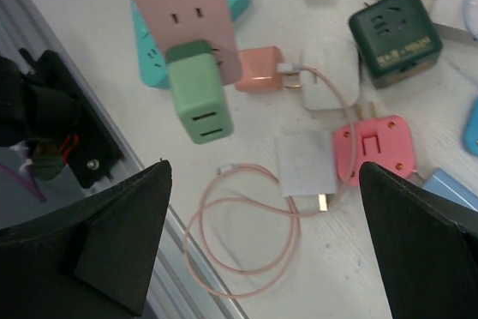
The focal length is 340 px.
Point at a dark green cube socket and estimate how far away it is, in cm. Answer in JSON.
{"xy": [397, 34], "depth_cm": 25.6}
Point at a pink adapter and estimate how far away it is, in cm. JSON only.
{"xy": [373, 148], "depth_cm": 28.8}
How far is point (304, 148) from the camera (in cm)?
30.2
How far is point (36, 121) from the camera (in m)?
0.371
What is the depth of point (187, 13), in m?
0.166
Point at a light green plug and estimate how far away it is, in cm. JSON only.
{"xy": [199, 90], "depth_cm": 16.4}
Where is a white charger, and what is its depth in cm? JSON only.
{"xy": [306, 163], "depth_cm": 30.0}
